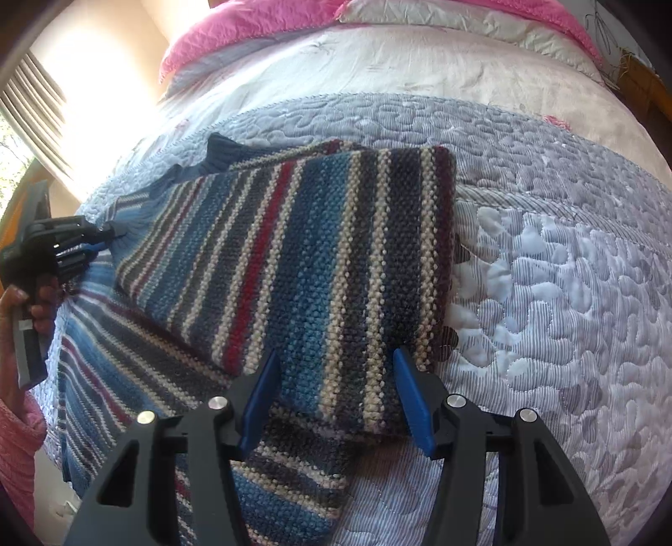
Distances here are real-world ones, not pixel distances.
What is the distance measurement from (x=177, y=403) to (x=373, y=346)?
0.477 feet

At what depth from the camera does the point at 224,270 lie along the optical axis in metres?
0.171

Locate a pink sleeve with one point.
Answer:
[16, 444]

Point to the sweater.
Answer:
(320, 261)

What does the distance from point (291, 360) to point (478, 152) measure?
0.217 m

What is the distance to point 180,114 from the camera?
407 millimetres

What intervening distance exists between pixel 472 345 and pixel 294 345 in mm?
103

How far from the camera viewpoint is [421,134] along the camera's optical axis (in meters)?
0.193

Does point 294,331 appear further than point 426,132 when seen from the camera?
No

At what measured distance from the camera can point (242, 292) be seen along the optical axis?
16.0 centimetres

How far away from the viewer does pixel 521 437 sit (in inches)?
2.08

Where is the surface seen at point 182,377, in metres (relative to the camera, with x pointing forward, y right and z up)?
(0.153, -0.110, -0.065)

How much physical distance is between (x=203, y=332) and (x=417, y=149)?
18.5 cm

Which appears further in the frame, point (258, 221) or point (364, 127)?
point (364, 127)

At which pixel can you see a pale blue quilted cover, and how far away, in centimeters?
(547, 294), 12.3 centimeters

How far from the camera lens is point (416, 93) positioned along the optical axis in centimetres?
24.1

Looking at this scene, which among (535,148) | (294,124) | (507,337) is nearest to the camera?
(507,337)

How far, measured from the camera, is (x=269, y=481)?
11.3cm

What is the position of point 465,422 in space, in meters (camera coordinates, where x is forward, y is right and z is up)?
(0.064, 0.040, -0.042)

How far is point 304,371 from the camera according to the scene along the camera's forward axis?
130 mm
